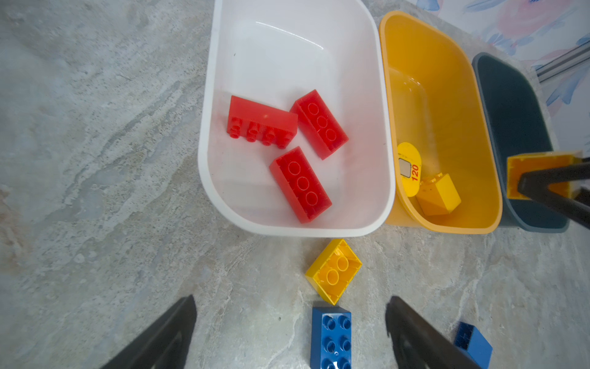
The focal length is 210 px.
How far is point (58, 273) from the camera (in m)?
0.144
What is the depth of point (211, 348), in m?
0.167
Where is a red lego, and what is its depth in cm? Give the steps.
Pixel: (293, 174)
Edge pixels: (282, 155), (317, 215)
Size in pixels = sqrt((317 - 282)**2 + (215 - 155)**2) = 69 px
Real size ~ 6.4 cm
Distance = focal length * real size / size in pixels = 210 * 6.4 / 69 = 19.5 cm
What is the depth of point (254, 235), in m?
0.197
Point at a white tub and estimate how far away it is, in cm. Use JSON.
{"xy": [287, 48], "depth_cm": 25.2}
